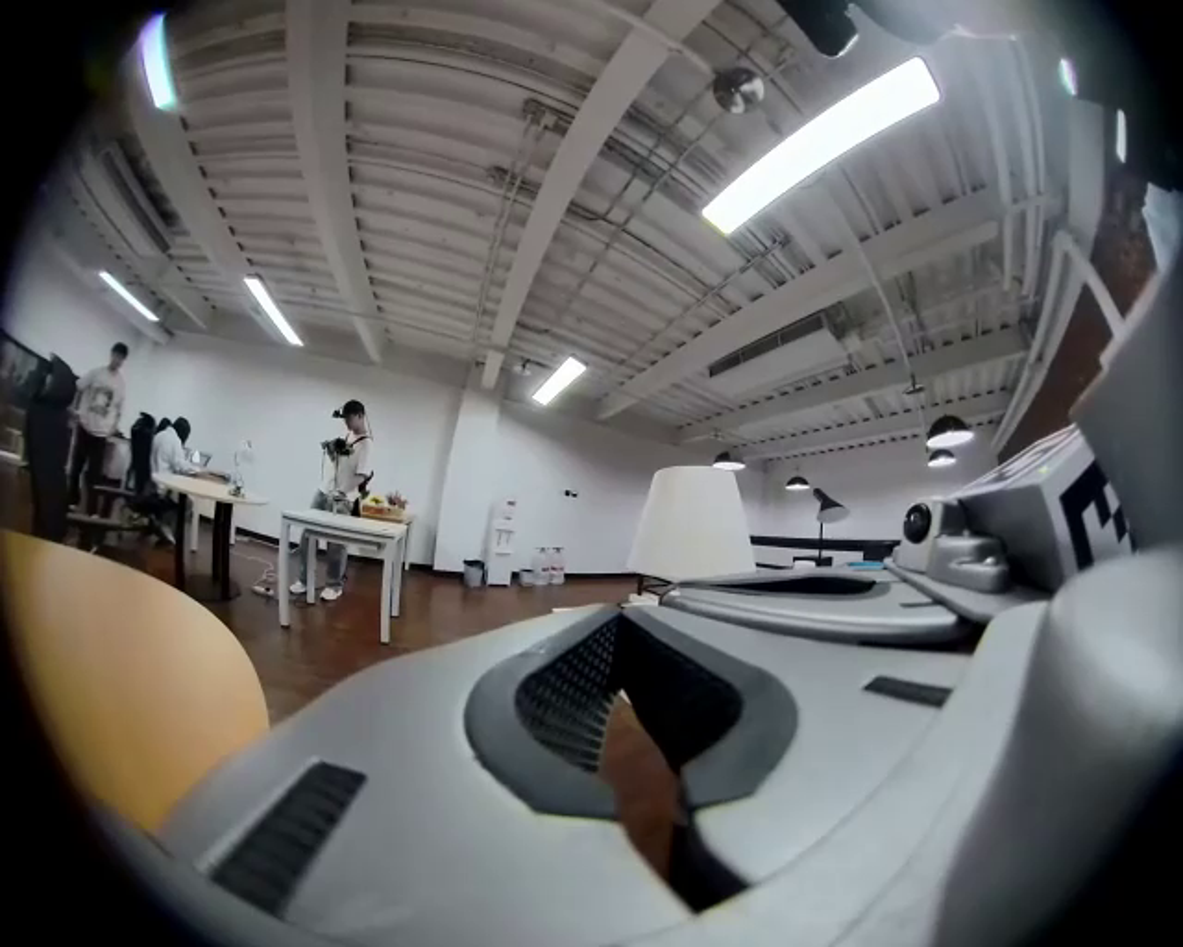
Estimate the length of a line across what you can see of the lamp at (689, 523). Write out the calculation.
Physical size ≈ 16.0 cm
Opposite edges: (640, 523), (745, 523)
Apparent size = 745 - 640 = 105 px
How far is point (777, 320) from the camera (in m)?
1.879
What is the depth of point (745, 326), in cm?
211.6
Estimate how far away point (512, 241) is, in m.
1.684
